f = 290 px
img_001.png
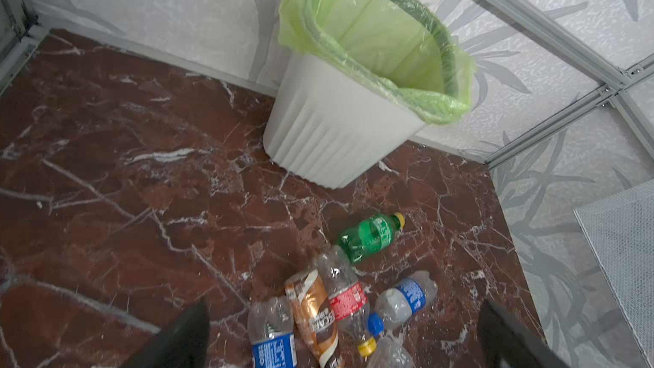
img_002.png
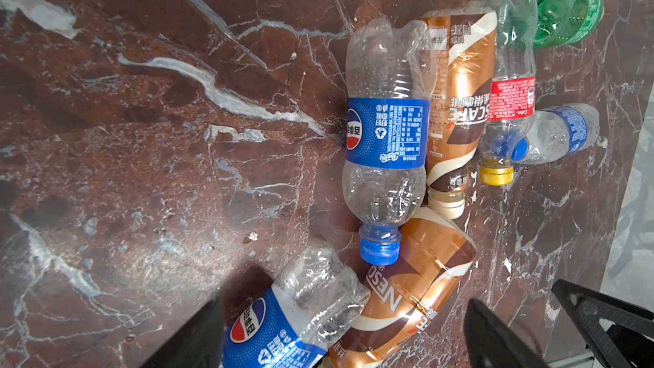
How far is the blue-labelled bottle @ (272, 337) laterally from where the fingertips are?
left by 3.9 centimetres
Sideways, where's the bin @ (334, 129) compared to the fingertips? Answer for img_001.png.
left by 0.8 centimetres
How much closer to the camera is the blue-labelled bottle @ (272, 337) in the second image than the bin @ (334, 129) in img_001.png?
26.1 centimetres
